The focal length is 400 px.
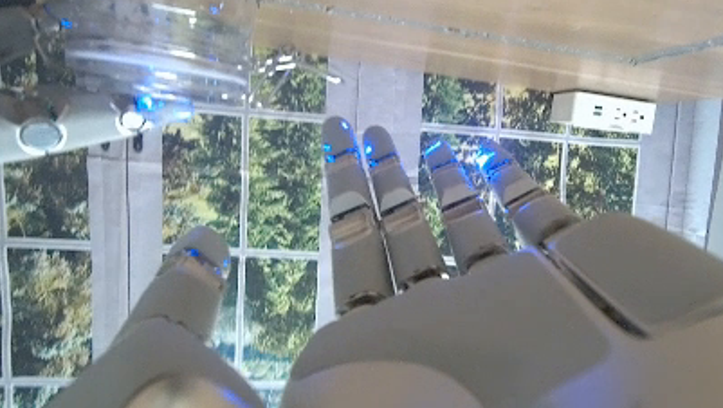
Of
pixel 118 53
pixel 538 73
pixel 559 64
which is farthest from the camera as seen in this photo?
pixel 538 73

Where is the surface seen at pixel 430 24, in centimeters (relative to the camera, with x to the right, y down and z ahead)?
(6.2, -14.6, 34.4)

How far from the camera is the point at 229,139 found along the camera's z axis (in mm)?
622

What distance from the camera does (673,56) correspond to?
0.322 m

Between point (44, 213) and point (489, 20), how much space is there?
2.164ft

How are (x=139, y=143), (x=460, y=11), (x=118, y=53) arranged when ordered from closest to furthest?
(x=118, y=53)
(x=460, y=11)
(x=139, y=143)

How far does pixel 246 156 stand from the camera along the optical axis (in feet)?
2.051

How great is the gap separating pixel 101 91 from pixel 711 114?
0.745m

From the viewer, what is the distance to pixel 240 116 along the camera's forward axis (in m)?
0.617

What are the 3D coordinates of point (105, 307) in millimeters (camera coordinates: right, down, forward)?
(-372, 138, 663)

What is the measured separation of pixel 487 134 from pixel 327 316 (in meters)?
0.366

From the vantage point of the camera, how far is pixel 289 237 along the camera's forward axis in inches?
25.26

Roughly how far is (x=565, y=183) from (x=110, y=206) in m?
0.697

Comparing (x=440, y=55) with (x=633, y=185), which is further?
(x=633, y=185)

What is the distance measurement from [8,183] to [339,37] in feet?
1.709

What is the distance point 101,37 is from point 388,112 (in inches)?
18.11

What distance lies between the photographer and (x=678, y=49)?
11.84 inches

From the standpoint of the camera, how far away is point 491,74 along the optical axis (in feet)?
1.780

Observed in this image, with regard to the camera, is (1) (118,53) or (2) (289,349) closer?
(1) (118,53)

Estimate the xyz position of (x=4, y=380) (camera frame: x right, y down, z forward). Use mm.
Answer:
(-516, 234, 685)

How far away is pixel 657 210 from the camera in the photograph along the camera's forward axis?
2.016ft

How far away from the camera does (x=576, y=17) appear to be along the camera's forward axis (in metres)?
0.267
